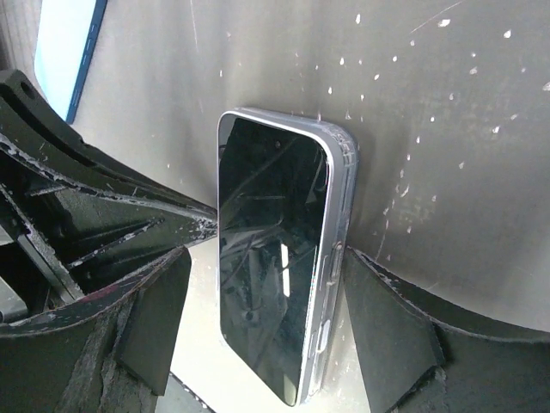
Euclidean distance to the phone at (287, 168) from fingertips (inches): 1.6
